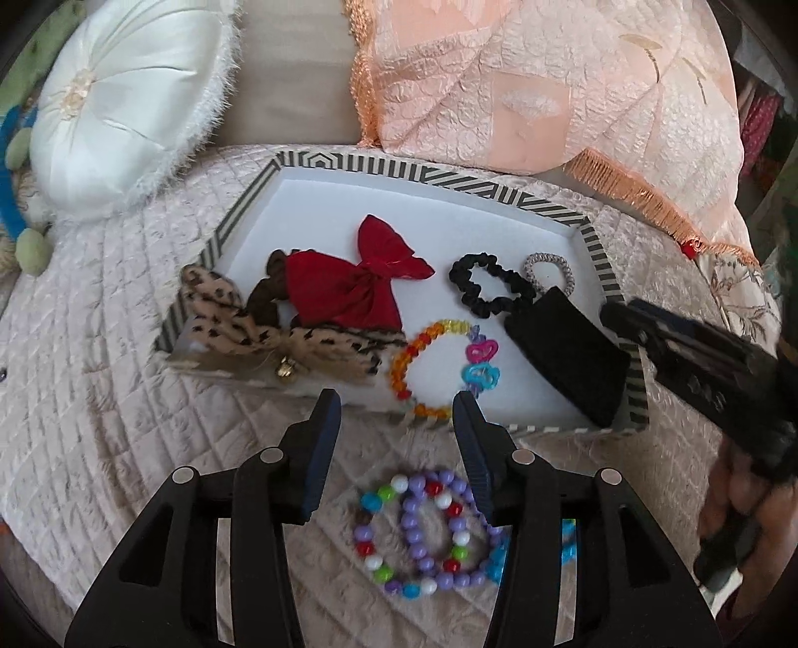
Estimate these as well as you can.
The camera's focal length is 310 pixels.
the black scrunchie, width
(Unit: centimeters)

5.9 centimeters

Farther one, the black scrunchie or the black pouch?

the black scrunchie

